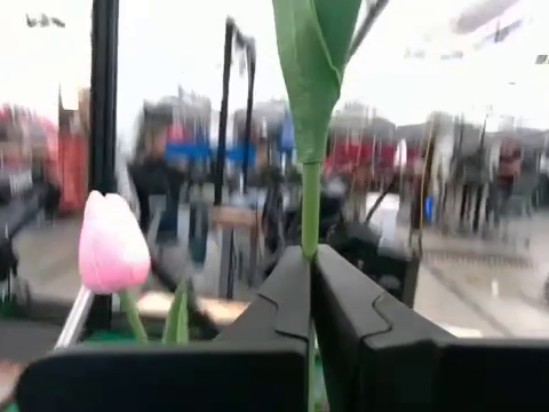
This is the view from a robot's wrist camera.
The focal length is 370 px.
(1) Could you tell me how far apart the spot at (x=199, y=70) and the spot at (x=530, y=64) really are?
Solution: Close to 3.447 metres.
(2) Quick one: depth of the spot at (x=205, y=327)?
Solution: 0.713 metres from the camera.
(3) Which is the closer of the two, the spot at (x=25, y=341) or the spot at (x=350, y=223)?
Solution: Going with the spot at (x=350, y=223).
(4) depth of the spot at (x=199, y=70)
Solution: Roughly 3.415 metres.
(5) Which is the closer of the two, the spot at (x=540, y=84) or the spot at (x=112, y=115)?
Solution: It looks like the spot at (x=112, y=115) is nearer.
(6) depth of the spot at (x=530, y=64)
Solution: Approximately 3.935 metres.
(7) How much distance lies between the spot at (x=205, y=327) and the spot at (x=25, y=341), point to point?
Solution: Somewhere around 0.358 metres.
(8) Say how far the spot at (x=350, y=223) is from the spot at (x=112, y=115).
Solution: Straight line: 0.452 metres.
